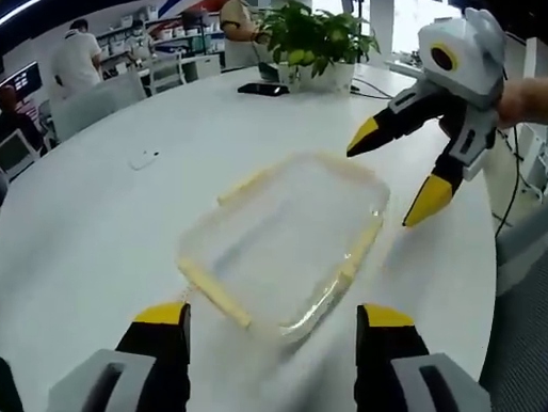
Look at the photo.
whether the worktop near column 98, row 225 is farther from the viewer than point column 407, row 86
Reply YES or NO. NO
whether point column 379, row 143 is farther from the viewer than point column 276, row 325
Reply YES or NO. YES
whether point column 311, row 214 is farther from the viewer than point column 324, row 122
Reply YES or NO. NO
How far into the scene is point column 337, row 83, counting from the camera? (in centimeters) approximately 64.1 centimeters
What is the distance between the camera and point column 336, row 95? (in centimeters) approximately 65.7 centimeters
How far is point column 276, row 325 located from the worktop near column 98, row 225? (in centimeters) approximately 27.6 centimeters
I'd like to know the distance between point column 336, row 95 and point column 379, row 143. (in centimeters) approximately 54.2 centimeters
